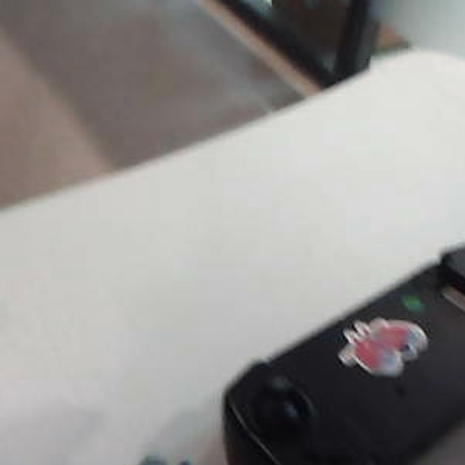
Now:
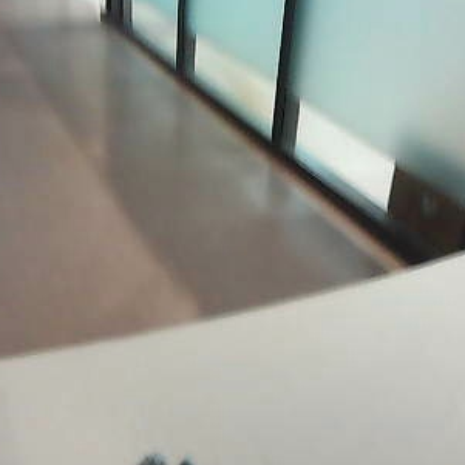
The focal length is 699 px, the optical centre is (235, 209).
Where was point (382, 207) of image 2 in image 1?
[266, 0]
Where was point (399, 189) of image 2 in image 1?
out of view
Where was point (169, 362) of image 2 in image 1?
[35, 235]
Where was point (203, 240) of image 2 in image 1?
[79, 43]
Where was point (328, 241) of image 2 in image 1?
[211, 39]
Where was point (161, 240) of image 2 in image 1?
[34, 44]
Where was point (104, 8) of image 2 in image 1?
out of view
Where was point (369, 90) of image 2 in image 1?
out of view
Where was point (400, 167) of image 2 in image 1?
out of view
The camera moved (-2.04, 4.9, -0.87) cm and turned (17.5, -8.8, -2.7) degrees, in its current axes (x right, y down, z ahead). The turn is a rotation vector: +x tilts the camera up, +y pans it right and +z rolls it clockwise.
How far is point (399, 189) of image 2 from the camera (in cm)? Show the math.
In image 1: out of view, so can't triangulate
Depth ≈ 208.2 cm
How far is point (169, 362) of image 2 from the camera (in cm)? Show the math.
In image 1: (35, 235)
Lens distortion: small
Without the rotation = (35, 235) rotated by (-17.5, 8.8, 2.7) degrees = (134, 447)
Disparity in y = 447 - 362 = 85 px
Pixels from centre = 447 - 209 = 238 px
Depth = (focal length * move down - pixels from centre * move ahead) / disparity = (699 * 4.9 - 238 * (-0.87)) / 85 = (3425.1 - (-207.06)) / 85 = 3632.16 / 85 = 42.7 cm
